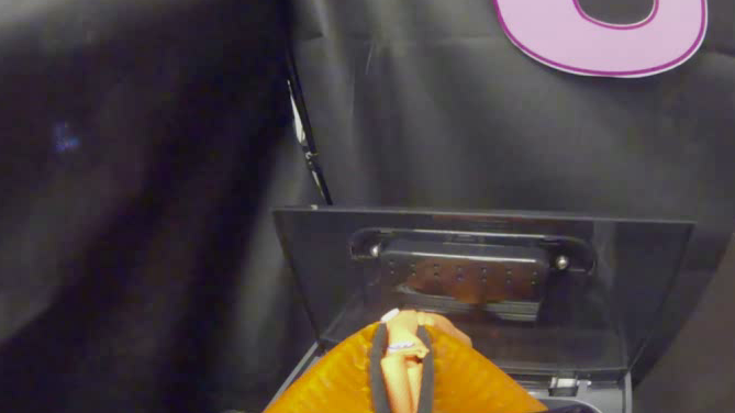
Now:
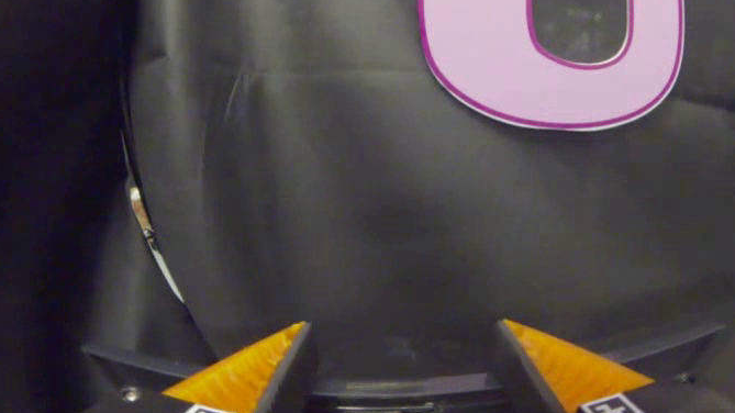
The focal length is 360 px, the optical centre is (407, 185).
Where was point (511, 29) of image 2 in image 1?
[560, 1]
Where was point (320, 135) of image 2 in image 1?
[433, 84]
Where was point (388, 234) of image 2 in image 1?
[485, 157]
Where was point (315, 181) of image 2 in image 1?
[432, 117]
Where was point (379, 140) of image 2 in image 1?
[476, 87]
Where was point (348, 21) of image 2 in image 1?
[444, 4]
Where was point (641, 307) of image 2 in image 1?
[697, 242]
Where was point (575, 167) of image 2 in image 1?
[626, 107]
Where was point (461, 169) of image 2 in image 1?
[537, 108]
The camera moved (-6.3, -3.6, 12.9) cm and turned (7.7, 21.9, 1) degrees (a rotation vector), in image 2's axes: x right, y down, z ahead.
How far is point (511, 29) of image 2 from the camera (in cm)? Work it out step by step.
In image 1: (560, 1)
Lens distortion: too large to triangulate
Depth by eye ≈ 29.3 cm
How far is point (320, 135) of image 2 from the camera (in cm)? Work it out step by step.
In image 1: (433, 84)
Lens distortion: too large to triangulate
Depth by eye ≈ 33.2 cm
